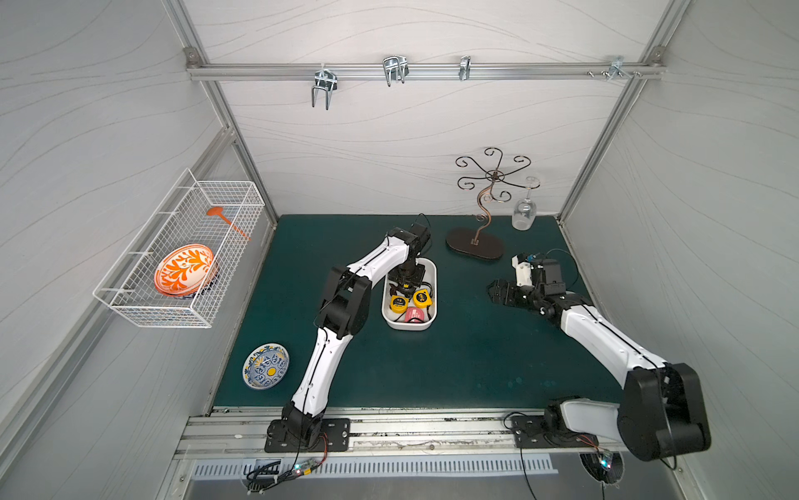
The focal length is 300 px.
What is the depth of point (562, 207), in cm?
123.9
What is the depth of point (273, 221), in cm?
123.2
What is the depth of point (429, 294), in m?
0.987
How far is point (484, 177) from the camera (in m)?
0.906
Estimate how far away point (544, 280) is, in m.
0.689
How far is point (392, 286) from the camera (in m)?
0.994
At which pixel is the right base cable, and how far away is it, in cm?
(507, 415), 76.3 cm
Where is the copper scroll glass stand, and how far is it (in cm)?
(464, 241), 113.6 cm
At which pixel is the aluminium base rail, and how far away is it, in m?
(534, 427), 0.763 m
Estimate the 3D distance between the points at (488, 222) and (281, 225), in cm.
80.2
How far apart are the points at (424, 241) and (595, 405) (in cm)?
53.1
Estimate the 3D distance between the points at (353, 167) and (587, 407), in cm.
94.0
